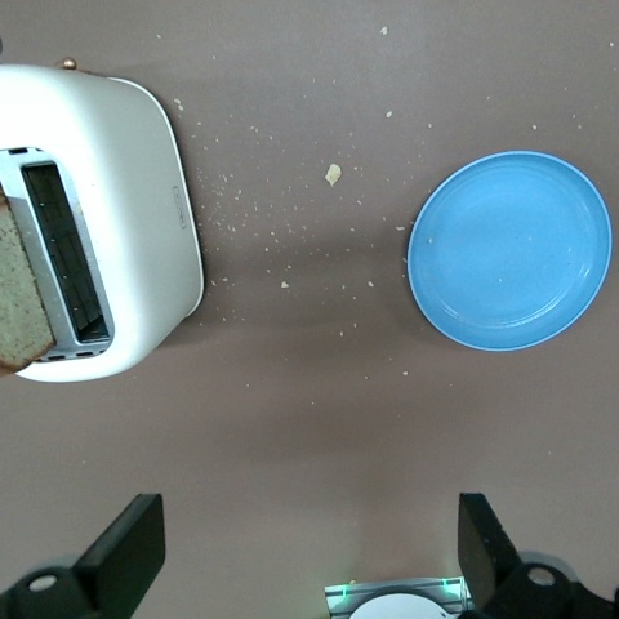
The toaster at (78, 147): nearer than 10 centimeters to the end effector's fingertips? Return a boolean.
False
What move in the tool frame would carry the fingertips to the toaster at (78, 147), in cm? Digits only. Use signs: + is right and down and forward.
-16.4, -15.7, 17.2
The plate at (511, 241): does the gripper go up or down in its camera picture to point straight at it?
up
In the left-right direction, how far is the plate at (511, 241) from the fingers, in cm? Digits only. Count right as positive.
17.6
